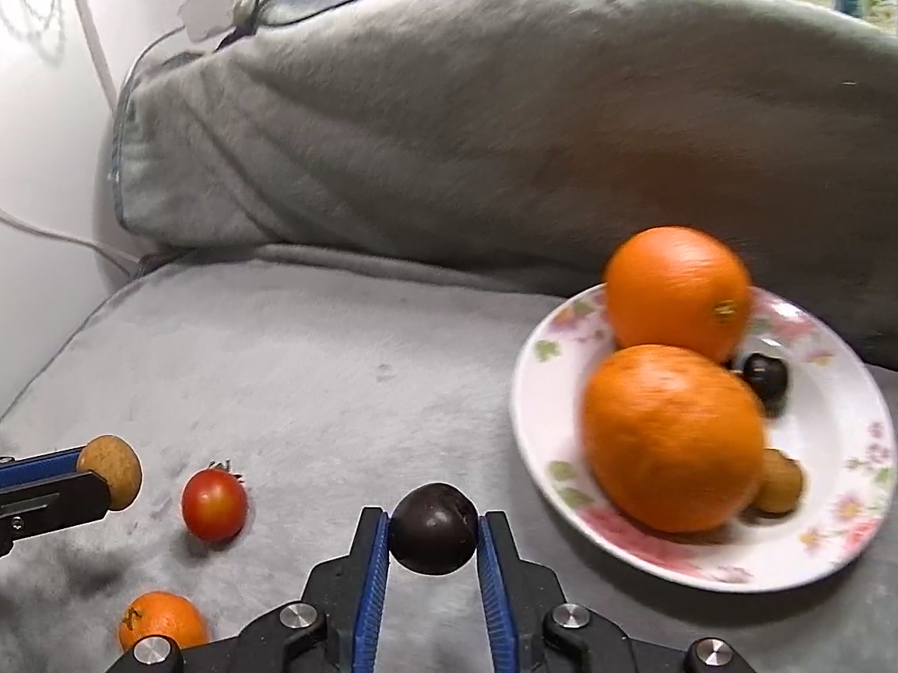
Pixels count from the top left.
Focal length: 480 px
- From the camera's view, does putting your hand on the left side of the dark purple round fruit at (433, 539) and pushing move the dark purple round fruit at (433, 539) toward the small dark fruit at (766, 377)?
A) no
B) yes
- B)
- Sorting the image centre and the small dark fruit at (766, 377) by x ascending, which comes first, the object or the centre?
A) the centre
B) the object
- A)
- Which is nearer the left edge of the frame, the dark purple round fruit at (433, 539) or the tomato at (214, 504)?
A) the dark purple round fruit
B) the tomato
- B)
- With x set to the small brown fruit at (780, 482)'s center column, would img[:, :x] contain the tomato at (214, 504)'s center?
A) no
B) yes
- B)
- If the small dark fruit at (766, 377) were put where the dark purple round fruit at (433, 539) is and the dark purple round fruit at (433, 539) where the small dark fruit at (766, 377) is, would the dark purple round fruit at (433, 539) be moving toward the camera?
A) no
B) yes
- A)
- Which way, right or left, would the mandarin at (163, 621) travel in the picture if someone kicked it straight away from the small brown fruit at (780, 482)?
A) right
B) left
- B)
